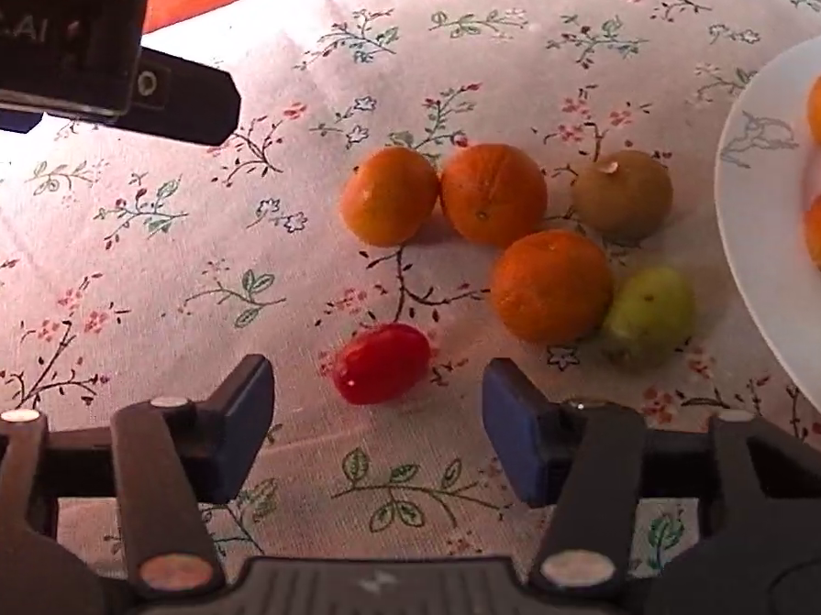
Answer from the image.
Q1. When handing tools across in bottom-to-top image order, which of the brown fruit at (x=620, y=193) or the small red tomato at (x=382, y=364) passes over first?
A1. The small red tomato

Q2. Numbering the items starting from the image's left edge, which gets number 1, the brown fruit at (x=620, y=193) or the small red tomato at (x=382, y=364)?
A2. The small red tomato

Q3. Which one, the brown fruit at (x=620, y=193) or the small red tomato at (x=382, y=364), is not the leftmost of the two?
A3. The brown fruit

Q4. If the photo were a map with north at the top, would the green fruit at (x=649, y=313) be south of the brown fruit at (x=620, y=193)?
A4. Yes

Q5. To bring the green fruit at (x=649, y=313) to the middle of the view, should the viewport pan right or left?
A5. Right

